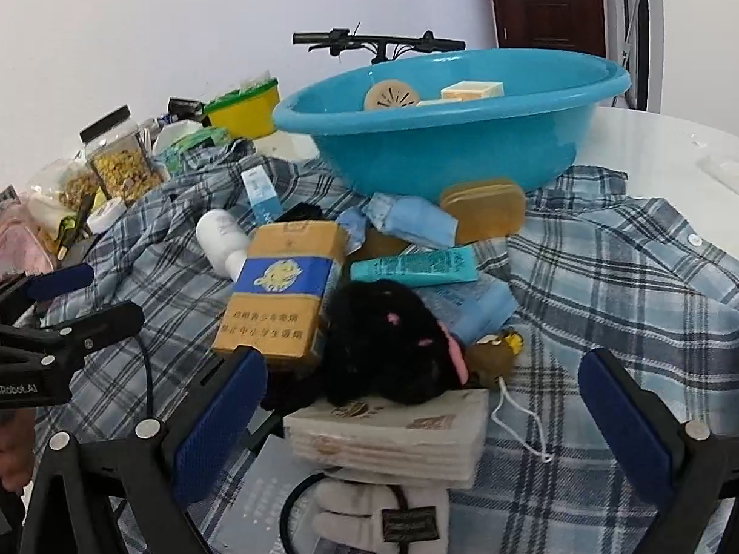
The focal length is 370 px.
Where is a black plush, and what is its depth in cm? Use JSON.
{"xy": [386, 346], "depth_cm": 14.8}
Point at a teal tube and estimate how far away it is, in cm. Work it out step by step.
Location: (440, 267)
Edges: (350, 275), (475, 263)
Size in the image = √((475 − 350)² + (275 − 263)²) = 126 px
Real size ≈ 7.0 cm
Depth = focal length × real size / size in the image = 370 × 7.0 / 126 = 20.6 cm
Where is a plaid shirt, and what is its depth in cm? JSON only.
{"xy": [598, 267], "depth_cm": 22.9}
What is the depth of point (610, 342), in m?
0.183
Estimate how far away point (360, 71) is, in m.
0.453
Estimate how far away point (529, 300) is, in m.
0.219
